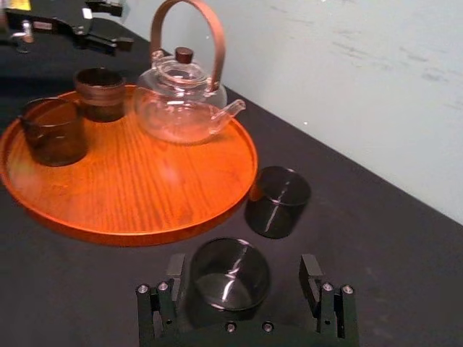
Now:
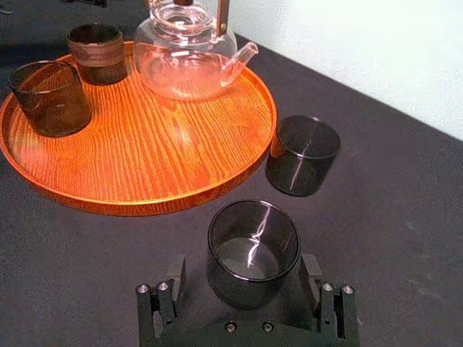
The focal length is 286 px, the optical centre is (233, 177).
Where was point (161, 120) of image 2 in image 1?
[153, 159]
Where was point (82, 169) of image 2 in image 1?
[75, 198]
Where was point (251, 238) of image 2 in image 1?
[227, 274]
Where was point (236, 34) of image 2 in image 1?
[226, 88]
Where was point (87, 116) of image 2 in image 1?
[84, 149]
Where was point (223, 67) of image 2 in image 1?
[213, 117]
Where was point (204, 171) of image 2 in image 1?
[189, 209]
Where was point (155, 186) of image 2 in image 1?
[142, 219]
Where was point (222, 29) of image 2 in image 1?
[215, 86]
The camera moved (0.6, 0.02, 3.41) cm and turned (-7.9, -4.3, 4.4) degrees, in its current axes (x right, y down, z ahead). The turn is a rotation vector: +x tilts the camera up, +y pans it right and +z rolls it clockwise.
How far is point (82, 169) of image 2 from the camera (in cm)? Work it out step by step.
Same point in image 1: (75, 198)
Lens distortion: small
Without the rotation = (75, 198) rotated by (7.9, 4.3, -4.4) degrees = (103, 169)
Shift in x = 103 − 82 = 21 px
Pixels from centre = 103 − 233 = -130 px
Depth = (focal length × move right − pixels from centre × move ahead) / shift = (286 × 0.6 − (-130) × 3.41) / 21 = (171.6 − (-443.3)) / 21 = 614.9 / 21 = 29.3 cm
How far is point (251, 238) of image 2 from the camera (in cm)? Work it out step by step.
Same point in image 1: (227, 274)
Lens distortion: small
Without the rotation = (227, 274) rotated by (7.9, 4.3, -4.4) degrees = (254, 231)
Shift in y = 231 − 238 = -7 px, too small to triangulate
Depth by eye ≈ 26.0 cm
